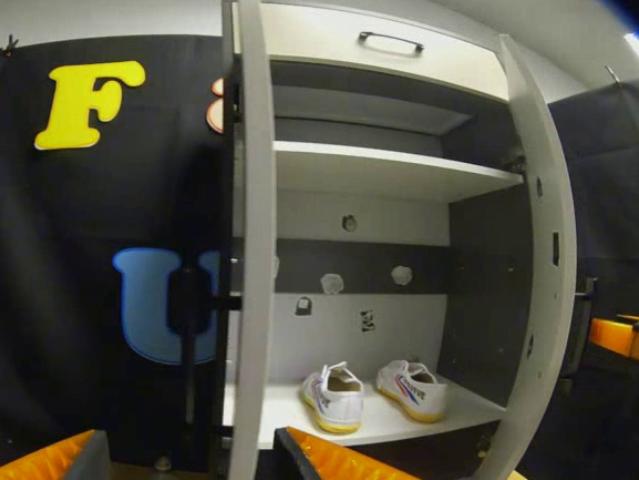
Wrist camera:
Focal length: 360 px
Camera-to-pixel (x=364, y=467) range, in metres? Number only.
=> 0.105
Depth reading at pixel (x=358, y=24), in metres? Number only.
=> 0.502
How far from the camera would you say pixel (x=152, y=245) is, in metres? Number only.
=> 0.774
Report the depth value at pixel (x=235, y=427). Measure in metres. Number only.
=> 0.166
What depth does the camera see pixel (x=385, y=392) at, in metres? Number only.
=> 0.627
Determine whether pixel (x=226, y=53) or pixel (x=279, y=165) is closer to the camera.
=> pixel (x=226, y=53)
